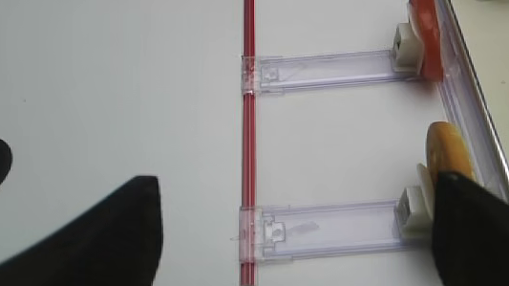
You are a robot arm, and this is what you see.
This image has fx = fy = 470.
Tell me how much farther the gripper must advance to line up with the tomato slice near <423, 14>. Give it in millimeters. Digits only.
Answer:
257
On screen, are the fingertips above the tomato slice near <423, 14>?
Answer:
no
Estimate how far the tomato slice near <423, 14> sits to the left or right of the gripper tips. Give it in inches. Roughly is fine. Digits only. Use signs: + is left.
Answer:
-4
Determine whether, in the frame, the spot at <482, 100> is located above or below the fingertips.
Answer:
above
